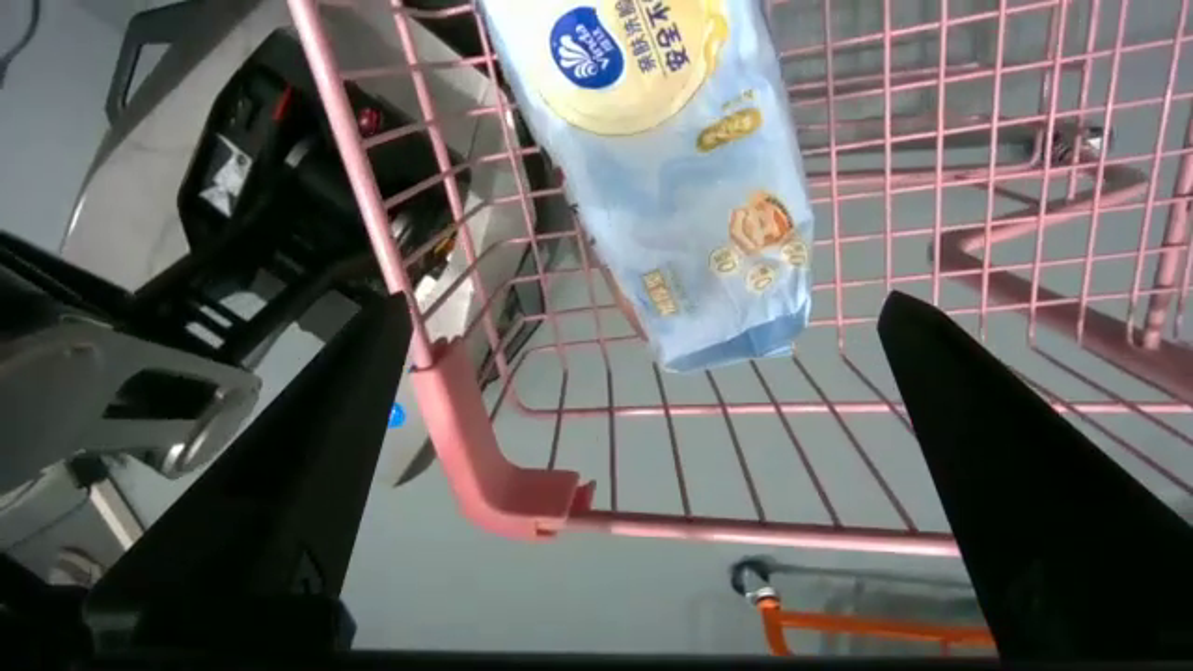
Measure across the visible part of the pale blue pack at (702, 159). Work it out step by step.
Real size ≈ 7.9 cm
Edge pixels: (567, 195), (795, 135)
Size in pixels = √((795 − 567)² + (195 − 135)²) = 236 px
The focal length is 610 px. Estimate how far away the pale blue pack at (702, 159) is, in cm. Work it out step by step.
Distance from the camera = focal length × real size ÷ size in pixels = 610 × 7.9 ÷ 236 = 20.4 cm
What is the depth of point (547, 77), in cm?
20.2
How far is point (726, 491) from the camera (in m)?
1.116
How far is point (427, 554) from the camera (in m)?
1.308
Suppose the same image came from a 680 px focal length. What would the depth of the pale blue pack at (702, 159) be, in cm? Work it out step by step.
Distance from the camera = focal length × real size ÷ size in pixels = 680 × 7.9 ÷ 236 = 22.8 cm
